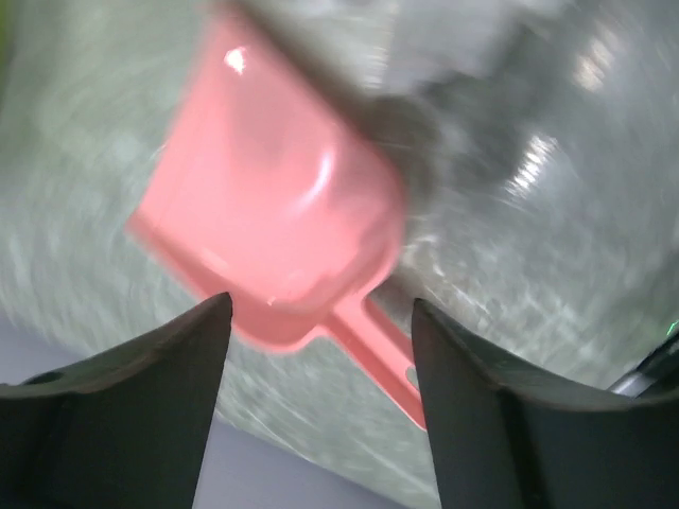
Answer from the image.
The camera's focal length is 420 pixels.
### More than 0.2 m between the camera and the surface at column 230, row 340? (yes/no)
Yes.

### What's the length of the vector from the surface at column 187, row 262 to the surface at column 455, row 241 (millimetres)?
Approximately 147 mm.

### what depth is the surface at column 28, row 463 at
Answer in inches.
Approximately 2.2 in.

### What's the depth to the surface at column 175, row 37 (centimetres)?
Approximately 18.0 cm.

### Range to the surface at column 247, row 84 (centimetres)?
Approximately 18.1 cm.

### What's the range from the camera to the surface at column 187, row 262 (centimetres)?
Approximately 23.5 cm.

